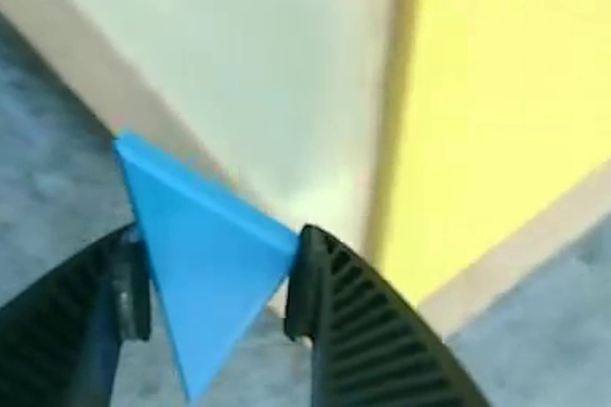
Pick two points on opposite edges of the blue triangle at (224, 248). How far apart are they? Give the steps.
Real size ≈ 2.3 cm
Endpoints: (151, 270), (290, 229)
Size in the image = √((290 − 151)² + (270 − 229)²) = 145 px
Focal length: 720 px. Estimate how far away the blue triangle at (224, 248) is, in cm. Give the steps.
Depth = focal length × real size / size in the image = 720 × 2.3 / 145 = 11.4 cm
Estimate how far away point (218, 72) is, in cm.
13.2
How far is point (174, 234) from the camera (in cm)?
11.1
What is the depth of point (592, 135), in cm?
12.7
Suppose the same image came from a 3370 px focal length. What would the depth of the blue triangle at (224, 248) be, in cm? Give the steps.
Depth = focal length × real size / size in the image = 3370 × 2.3 / 145 = 53.5 cm
